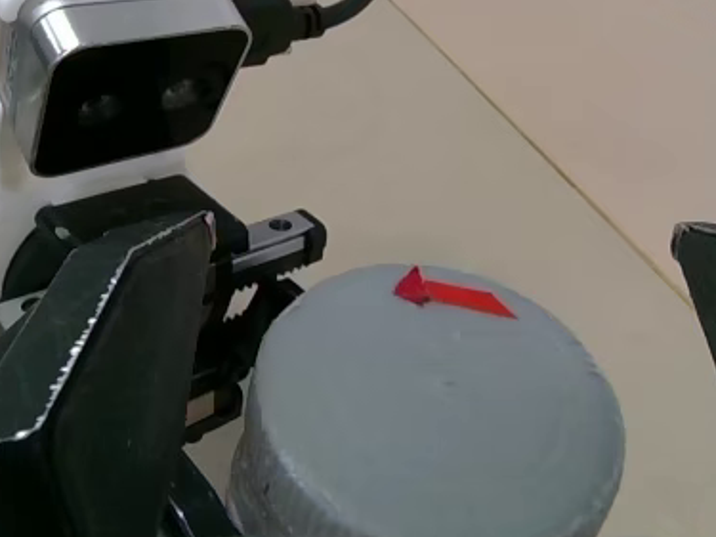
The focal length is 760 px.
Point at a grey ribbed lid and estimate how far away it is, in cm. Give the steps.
Location: (428, 427)
Opposite edges: (252, 371), (618, 485)
Apparent size = sqrt((618 - 252)^2 + (485 - 371)^2) = 383 px
Real size: about 4.6 cm
Distance = focal length * real size / apparent size = 760 * 4.6 / 383 = 9.1 cm
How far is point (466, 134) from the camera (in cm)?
44.0
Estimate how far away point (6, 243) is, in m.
0.164
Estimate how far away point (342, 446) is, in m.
0.087
